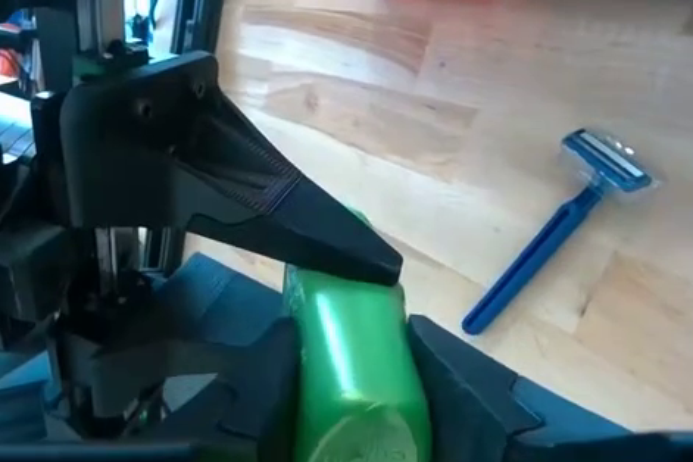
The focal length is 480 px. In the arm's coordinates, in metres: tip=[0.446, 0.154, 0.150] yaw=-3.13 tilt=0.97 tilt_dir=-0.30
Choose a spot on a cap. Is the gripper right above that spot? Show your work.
Cap: pixel (311, 374)
Spot straight below the gripper: (643, 287)
Gap right in the image ≈ 0.010 m, ignoring height (the point only appears left of the landing spot because of the viewpoint)
Gap up in the image ≈ 0.001 m
Image right, in the arm's axes = (cos(yaw), sin(yaw)) = (cos(-3.13), sin(-3.13)) = (-1.000, -0.012)
Image up, in the arm's axes = (-sin(yaw), cos(yaw)) = (0.012, -1.000)
Move = gap right · image right + gap up · image up = 0.010 · (-1.000, -0.012) + 0.001 · (0.012, -1.000) = (-0.010, -0.001) m
Goal = tip + move = (0.446, 0.154) + (-0.010, -0.001) = (0.436, 0.153) m
Length of the move = √((-0.010)² + (-0.001)²) = 0.010 m
Lined up (within 0.02 m)? 0.010 < 0.02, so yes
